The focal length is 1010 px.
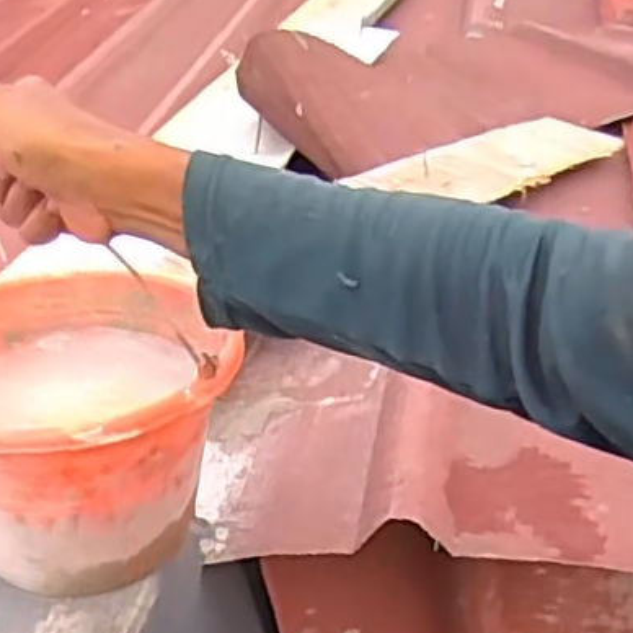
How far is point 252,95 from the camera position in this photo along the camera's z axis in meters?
1.36

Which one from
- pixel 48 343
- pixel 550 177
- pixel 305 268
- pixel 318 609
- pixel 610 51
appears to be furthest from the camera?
pixel 610 51

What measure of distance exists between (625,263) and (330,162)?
879 millimetres

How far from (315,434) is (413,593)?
0.21m

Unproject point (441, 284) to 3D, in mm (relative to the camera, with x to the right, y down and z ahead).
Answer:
(58, -15, 475)

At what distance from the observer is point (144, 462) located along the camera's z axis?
62.2 cm

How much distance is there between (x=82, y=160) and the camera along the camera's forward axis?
0.52 metres

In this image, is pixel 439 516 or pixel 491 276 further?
pixel 439 516

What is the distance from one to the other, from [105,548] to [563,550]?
13.33 inches

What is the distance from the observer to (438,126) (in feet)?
4.14

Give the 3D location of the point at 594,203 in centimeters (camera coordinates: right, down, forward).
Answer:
(32.5, -13.2, 120.1)

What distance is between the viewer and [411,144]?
121.7 centimetres

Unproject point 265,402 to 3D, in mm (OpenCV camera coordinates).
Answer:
(-49, 82, 967)

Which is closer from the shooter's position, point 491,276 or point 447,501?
point 491,276

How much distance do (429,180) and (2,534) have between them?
690 millimetres

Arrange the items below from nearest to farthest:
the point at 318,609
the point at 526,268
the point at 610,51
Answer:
1. the point at 526,268
2. the point at 318,609
3. the point at 610,51

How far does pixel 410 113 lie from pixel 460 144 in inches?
4.29

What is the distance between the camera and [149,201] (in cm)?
51.8

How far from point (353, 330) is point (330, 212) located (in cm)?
5.9

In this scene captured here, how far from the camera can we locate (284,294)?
1.672 ft

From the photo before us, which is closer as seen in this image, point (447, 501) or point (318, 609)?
point (447, 501)

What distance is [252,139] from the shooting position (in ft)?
4.65

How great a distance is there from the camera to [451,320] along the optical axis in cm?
47.8
